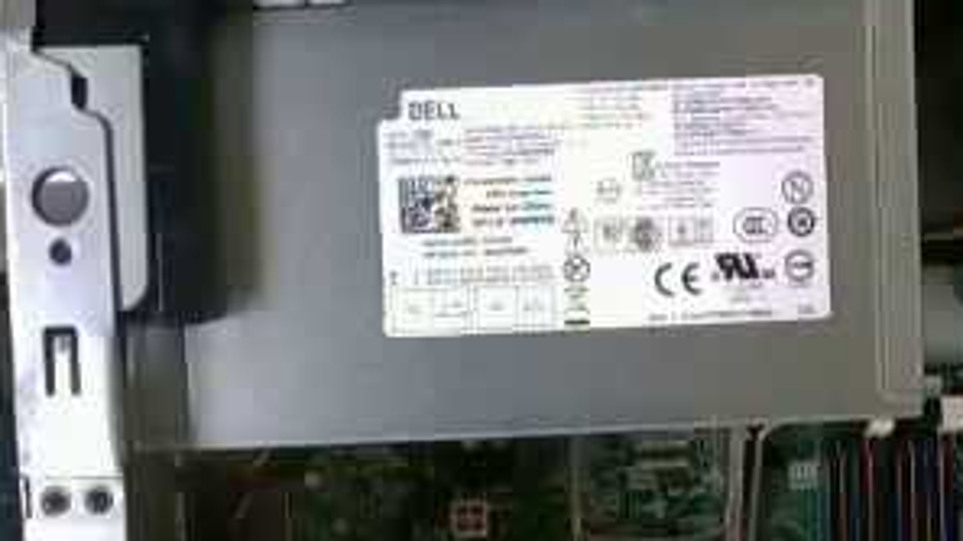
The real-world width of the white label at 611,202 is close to 4.3 centimeters.
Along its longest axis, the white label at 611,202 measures 7.8 centimeters.
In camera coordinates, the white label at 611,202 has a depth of 22.3 centimeters.
